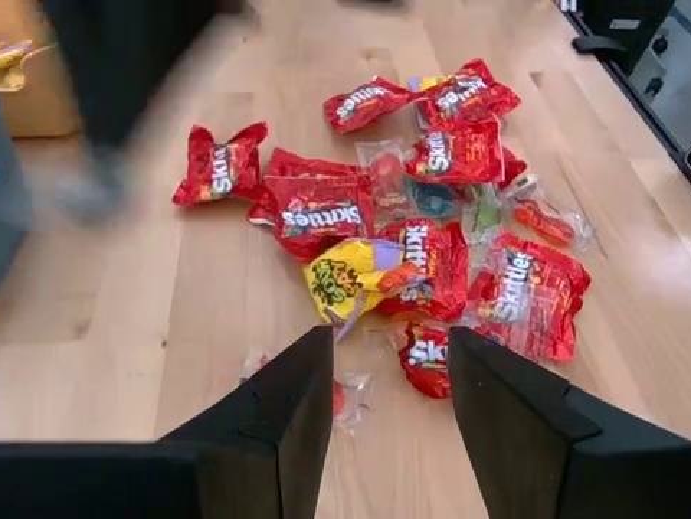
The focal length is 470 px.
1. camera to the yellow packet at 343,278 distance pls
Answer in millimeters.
The depth is 280 millimeters.
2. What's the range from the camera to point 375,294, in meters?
The depth is 0.283 meters.
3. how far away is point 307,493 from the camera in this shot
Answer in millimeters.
76 millimeters.
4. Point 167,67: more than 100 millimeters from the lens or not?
yes
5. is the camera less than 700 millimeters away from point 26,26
yes
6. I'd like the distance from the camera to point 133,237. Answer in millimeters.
Close to 327 millimeters.
